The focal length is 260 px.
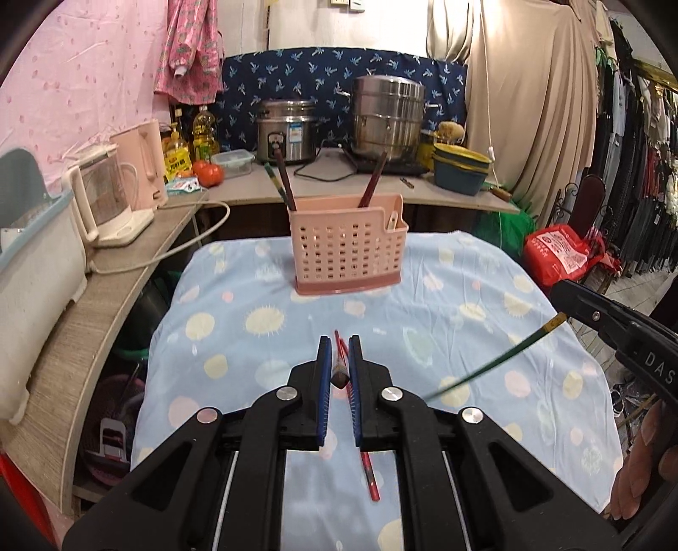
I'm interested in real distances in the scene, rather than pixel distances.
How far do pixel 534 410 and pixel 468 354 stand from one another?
0.455 feet

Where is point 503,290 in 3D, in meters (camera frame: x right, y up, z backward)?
(0.312, -0.030, -0.428)

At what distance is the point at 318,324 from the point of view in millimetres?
379

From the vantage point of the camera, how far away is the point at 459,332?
1.204 feet

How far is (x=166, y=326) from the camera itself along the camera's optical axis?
13.75 inches

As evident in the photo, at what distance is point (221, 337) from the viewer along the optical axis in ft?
1.141

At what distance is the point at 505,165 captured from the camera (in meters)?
1.068

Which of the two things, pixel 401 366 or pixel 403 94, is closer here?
pixel 401 366

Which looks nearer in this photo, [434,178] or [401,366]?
[401,366]

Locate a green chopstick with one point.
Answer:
(487,367)

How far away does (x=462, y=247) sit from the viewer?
0.515 metres

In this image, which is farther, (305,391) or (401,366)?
(401,366)

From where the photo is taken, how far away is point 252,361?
1.049 ft

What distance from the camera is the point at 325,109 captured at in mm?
1046

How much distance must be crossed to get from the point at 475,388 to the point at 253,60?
1.362m

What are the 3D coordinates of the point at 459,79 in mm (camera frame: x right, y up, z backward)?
(585, 955, -909)

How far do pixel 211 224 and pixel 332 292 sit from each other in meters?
0.620

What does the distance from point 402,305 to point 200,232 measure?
727mm
